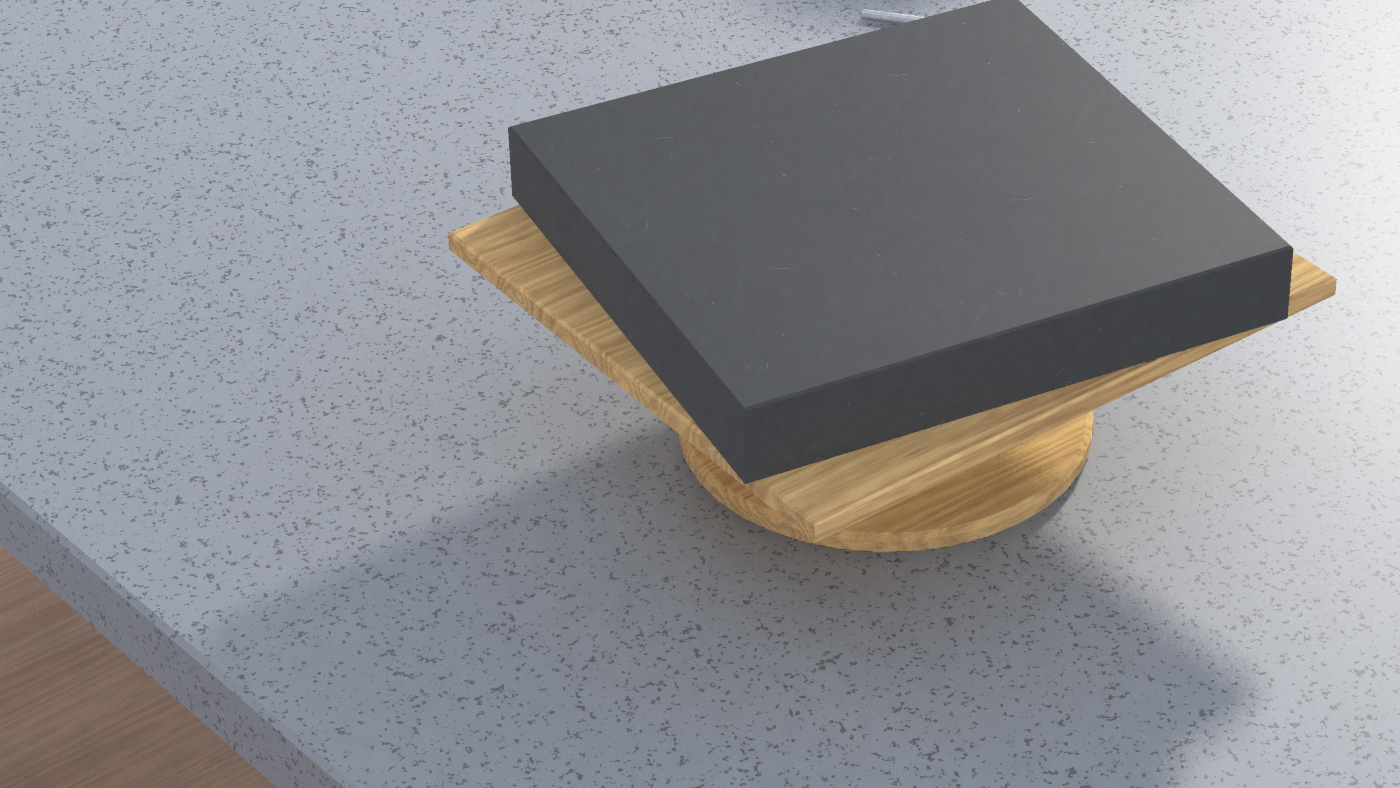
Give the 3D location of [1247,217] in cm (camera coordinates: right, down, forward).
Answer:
(17.0, -5.5, 114.7)

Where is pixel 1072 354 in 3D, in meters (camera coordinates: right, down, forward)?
(0.113, -0.012, 1.117)

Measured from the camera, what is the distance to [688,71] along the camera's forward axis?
55.79 inches

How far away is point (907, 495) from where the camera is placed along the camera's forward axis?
1092mm

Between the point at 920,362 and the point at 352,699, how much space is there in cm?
20.1

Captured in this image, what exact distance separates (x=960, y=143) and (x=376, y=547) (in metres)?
0.23

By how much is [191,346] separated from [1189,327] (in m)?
0.35

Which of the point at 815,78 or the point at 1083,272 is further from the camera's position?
the point at 815,78

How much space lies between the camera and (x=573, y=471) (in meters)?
1.21

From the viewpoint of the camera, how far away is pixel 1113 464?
1208mm

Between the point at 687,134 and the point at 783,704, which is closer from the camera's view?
the point at 783,704

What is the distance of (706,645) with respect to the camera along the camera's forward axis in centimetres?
113.8

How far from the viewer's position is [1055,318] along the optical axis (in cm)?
110.7

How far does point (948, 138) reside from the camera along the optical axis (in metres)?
1.19

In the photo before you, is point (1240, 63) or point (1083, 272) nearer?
point (1083, 272)

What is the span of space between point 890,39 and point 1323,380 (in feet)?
0.61

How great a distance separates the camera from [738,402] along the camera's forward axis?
1.07m

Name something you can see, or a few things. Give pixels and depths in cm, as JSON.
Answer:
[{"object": "box", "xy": [892, 233], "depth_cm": 114.5}]
